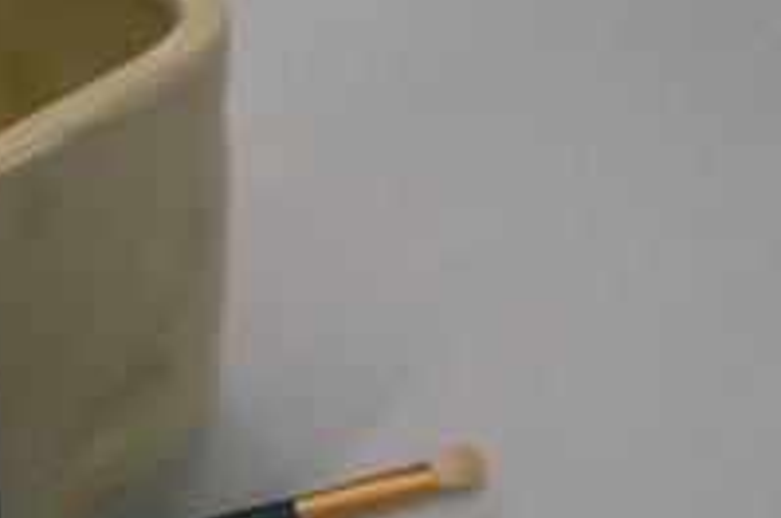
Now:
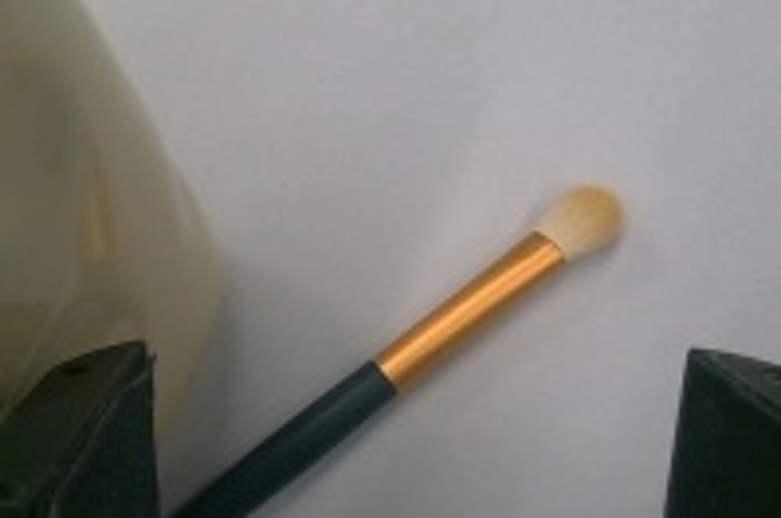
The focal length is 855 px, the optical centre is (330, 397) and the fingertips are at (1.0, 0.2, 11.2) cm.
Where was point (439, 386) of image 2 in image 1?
out of view
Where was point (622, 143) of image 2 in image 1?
[500, 431]
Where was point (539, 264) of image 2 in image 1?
[421, 481]
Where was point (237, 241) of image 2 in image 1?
[233, 398]
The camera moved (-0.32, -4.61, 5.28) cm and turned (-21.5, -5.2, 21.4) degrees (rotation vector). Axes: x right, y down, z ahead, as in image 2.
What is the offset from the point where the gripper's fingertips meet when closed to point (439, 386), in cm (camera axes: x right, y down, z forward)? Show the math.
Match in image 1: out of view, so can't triangulate
Depth by eye ≈ 14.9 cm
Right of the camera = (x - centre x) * depth / focal length = (439 - 330) * 14.9 / 855 = 1.9 cm
Down from the camera = (y - centre y) * depth / focal length = (386 - 397) * 14.9 / 855 = -0.2 cm
Offset = (right, down, depth) - fingertips = (1.9, -0.2, 14.9) - (1.0, 0.2, 11.2) = (0.9, -0.4, 3.7) cm
Would the fingertips close on that exact spot? no
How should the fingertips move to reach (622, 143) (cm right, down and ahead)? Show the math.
Match in image 1: (500, 431)
Lens distortion: small
Corrected for the turn = (500, 431) rotated by (21.5, 5.2, -21.4) degrees = (534, 14)
Shift in y = 14 - 143 = -129 px
Pixels from centre = 14 - 397 = -383 px
Depth = (focal length * move down - pixels from centre * move ahead) / shift = (855 * (-4.61) - (-383) * 5.28) / (-129) = (-3941.55 - (-2022.24)) / (-129) = -1919.31 / (-129) = 14.9 cm
Right of the camera = (x - centre x) * depth / focal length = (622 - 330) * 14.9 / 855 = 5.1 cm
Down from the camera = (y - centre y) * depth / focal length = (143 - 397) * 14.9 / 855 = -4.4 cm
Offset = (right, down, depth) - fingertips = (5.1, -4.4, 14.9) - (1.0, 0.2, 11.2) = (4.1, -4.6, 3.7) cm
Would the fingertips close on that exact spot? no
